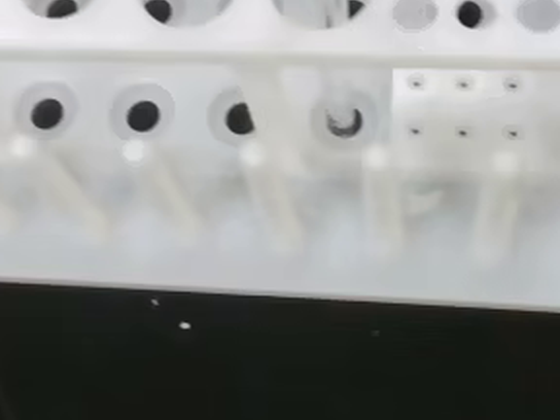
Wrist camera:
Looking through the camera, the spot at pixel [489, 391] is about 30.7 cm away.
Looking through the camera, the spot at pixel [279, 115] is about 27.5 cm away.
Looking through the camera, the spot at pixel [308, 265] is about 31.6 cm away.
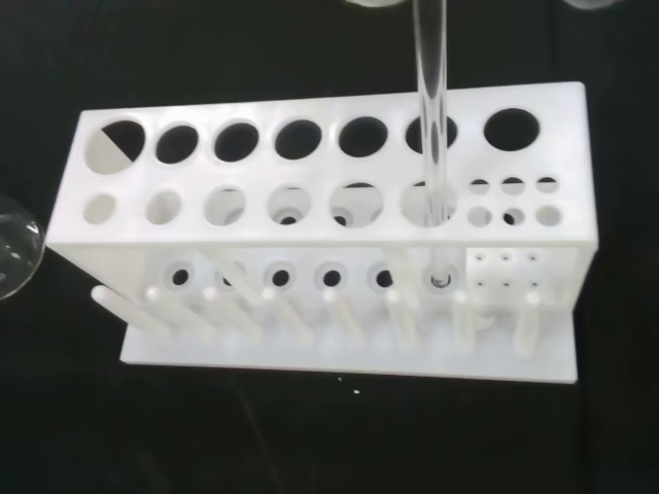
Looking through the camera, the spot at pixel [395, 143] is about 25.9 cm away.
Looking through the camera, the white test tube rack seen at [330, 220] is about 25.0 cm away.
Looking through the camera, the spot at pixel [575, 274] is about 25.4 cm away.
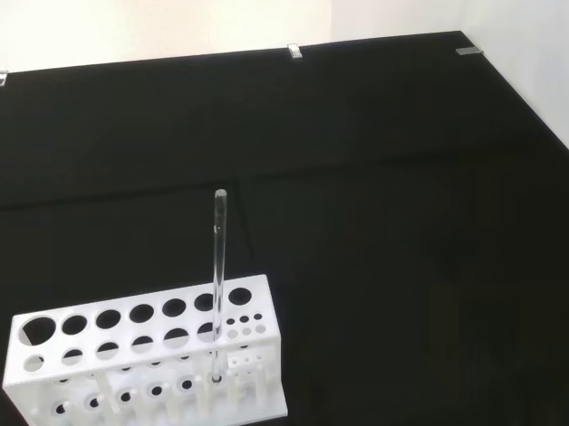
Looking through the camera, the white test tube rack seen at [141, 358] is about 46.4 cm away.
Looking through the camera, the spot at pixel [55, 15] is about 91.8 cm away.
Looking through the camera, the spot at pixel [348, 291] is about 62.9 cm away.
